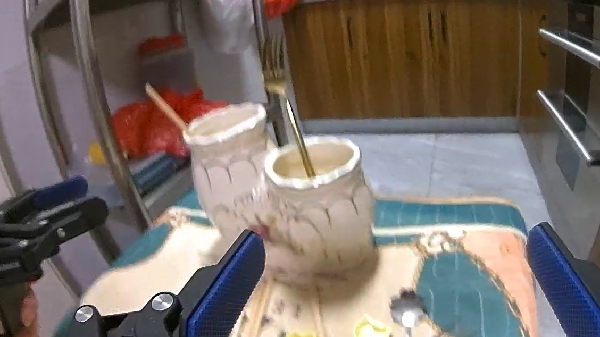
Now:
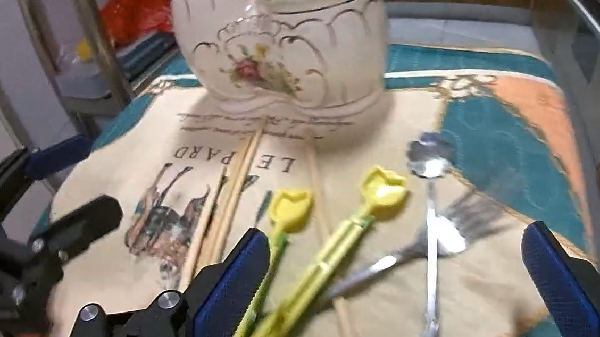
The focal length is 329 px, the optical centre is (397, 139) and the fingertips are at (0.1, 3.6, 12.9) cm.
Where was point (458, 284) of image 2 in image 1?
out of view
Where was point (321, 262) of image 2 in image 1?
out of view
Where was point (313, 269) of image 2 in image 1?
out of view
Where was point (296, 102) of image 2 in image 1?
[301, 260]
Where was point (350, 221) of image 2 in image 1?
out of view
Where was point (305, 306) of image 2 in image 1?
out of view
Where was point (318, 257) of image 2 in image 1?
out of view
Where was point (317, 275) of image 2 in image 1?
out of view
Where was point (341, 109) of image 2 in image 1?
[338, 266]
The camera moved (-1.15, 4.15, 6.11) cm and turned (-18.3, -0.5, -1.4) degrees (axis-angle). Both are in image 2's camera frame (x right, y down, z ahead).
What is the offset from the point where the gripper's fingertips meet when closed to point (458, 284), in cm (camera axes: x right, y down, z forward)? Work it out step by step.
Same point in image 1: out of view, so can't triangulate
Depth by eye ≈ 13.7 cm
Right of the camera ≈ 2.7 cm
Down from the camera ≈ 6.6 cm
From the fingertips = (right, down, depth) - fingertips = (2.7, 6.6, 13.7) - (0.1, 3.6, 12.9) = (2.6, 3.0, 0.8) cm
Between the fingers? no
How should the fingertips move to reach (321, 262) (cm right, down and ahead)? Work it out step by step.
Same point in image 1: out of view, so can't triangulate
Depth by eye ≈ 13.9 cm
Right of the camera ≈ -3.5 cm
Down from the camera ≈ 5.6 cm
From the fingertips = (right, down, depth) - fingertips = (-3.5, 5.6, 13.9) - (0.1, 3.6, 12.9) = (-3.6, 2.0, 1.0) cm
Between the fingers? no
